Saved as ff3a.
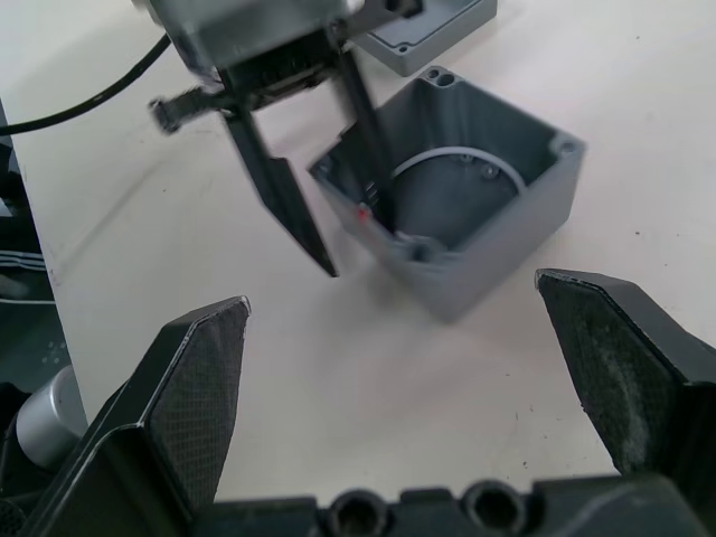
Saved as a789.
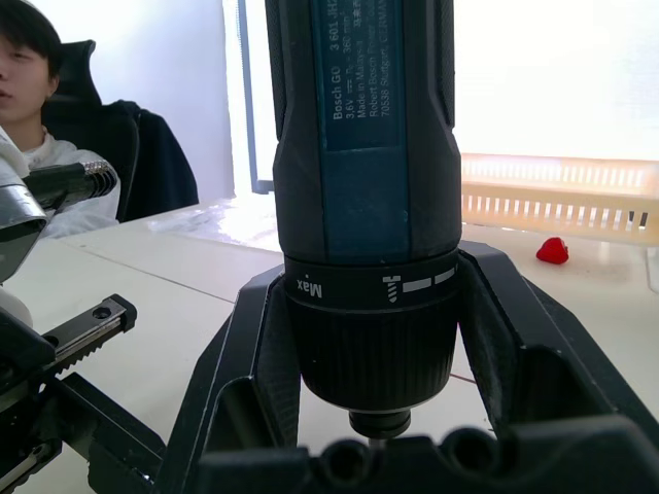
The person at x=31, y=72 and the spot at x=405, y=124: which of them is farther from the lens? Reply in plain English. The person at x=31, y=72 is deeper.
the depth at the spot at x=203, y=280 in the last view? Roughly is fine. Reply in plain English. The depth is 0.39 m.
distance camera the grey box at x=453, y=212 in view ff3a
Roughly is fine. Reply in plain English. The depth is 0.18 m.
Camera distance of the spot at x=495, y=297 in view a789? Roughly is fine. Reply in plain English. Estimated at 0.07 m.
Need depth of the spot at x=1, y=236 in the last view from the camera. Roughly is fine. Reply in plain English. 0.09 m from the camera.
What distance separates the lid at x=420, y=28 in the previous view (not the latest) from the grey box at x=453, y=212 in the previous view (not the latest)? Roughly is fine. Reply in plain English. approx 0.14 m
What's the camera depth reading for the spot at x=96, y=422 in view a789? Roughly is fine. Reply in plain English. Around 0.12 m.
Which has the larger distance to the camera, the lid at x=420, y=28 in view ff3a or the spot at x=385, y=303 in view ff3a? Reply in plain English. The lid at x=420, y=28 in view ff3a is deeper.
